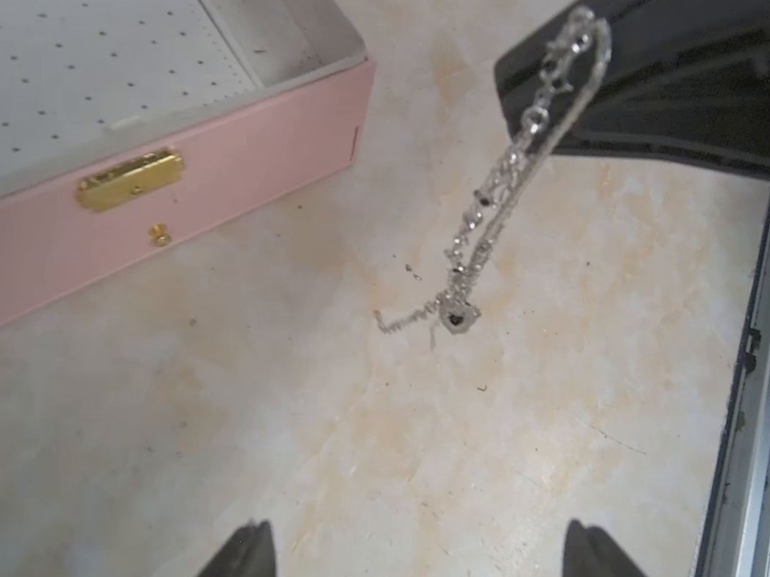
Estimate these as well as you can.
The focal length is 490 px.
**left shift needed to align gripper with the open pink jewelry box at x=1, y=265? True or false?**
true

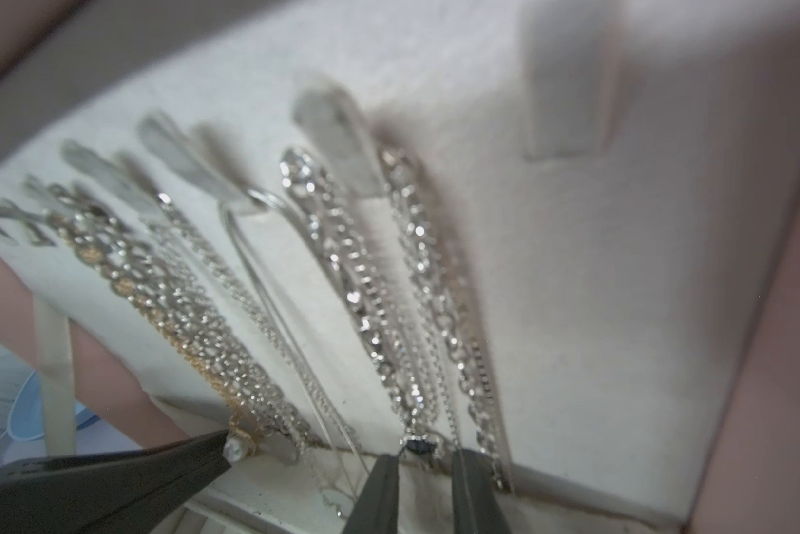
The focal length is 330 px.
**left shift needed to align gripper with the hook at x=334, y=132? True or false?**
true

